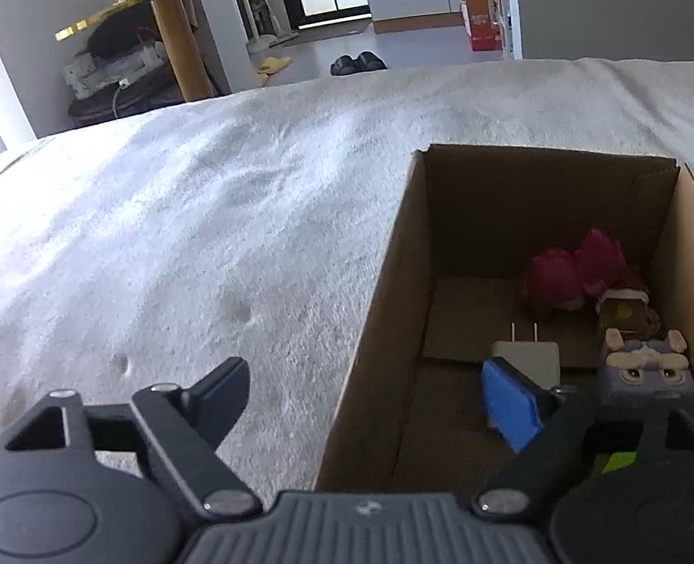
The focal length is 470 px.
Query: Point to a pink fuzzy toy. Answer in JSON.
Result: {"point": [567, 267]}
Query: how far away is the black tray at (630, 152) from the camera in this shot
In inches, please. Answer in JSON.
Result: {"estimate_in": null}
